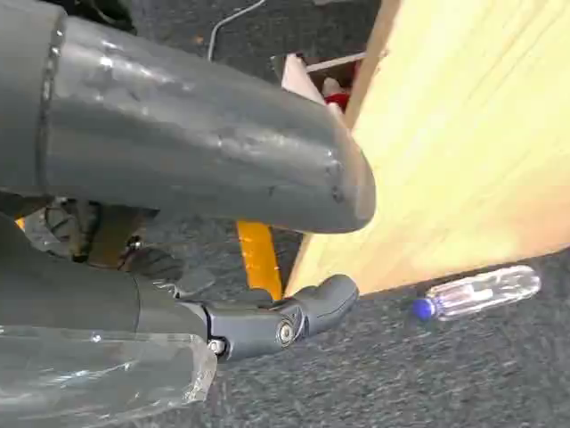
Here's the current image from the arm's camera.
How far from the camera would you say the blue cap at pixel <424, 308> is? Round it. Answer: Around 71 cm.
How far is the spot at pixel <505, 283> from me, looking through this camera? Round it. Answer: Estimated at 74 cm.
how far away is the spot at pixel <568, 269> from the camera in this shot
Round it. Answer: It's 85 cm away.
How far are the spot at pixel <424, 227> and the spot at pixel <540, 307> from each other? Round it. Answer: Roughly 51 cm.
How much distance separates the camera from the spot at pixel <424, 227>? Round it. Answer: The camera is 46 cm from the spot at pixel <424, 227>.
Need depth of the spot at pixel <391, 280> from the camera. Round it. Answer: Approximately 68 cm.
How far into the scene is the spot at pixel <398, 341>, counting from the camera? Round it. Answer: The depth is 72 cm.
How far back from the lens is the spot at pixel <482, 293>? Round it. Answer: The spot at pixel <482, 293> sits about 72 cm away.
